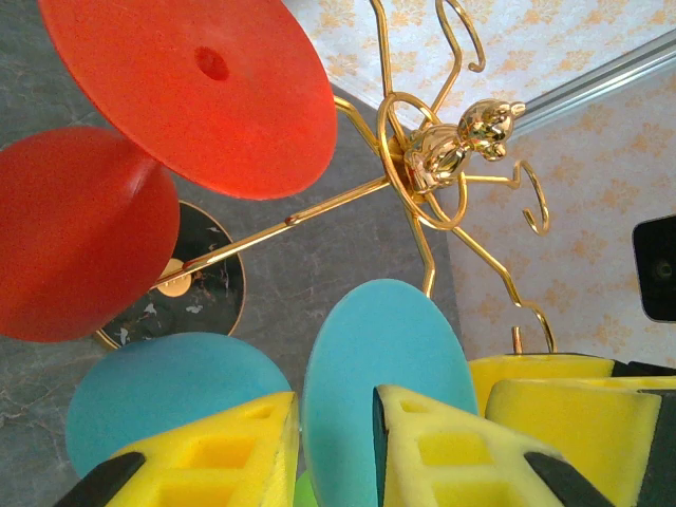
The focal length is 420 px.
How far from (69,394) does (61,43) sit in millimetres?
320

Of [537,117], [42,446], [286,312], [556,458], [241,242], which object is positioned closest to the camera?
[556,458]

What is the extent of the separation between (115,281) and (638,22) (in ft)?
2.547

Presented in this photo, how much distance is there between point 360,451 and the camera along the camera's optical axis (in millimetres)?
99

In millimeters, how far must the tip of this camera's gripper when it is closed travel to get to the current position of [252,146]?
64

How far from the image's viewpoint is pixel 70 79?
376 mm

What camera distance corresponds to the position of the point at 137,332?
0.344m

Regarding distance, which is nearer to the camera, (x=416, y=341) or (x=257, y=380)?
(x=416, y=341)

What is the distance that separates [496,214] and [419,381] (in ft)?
2.483

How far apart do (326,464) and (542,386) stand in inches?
2.60

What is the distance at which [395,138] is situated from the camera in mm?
192

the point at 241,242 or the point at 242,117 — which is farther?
the point at 241,242

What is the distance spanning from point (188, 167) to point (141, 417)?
0.120m

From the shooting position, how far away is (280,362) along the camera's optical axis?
1.511ft

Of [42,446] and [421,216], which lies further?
[42,446]

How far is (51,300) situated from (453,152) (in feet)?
0.549

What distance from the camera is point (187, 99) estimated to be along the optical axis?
0.297 feet

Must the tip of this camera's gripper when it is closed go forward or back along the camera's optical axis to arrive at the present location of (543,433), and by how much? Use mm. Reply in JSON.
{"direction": "forward", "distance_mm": 18}

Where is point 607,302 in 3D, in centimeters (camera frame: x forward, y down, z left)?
(66.0, 7.7, -44.1)

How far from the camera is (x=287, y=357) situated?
1.540 feet

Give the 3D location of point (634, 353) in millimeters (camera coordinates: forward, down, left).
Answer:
(627, 151, -459)

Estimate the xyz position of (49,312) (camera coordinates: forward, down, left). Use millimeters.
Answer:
(160, 22, 110)

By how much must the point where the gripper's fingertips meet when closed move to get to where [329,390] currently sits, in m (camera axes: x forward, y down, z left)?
(0.002, -0.003, 0.002)

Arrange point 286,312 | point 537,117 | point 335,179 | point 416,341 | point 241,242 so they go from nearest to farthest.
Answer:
point 416,341 < point 241,242 < point 286,312 < point 335,179 < point 537,117

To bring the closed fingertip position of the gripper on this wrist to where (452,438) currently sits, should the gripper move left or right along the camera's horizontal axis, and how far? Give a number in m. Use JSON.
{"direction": "right", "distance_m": 0.019}

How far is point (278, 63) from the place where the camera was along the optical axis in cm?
11.5

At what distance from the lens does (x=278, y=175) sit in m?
0.101
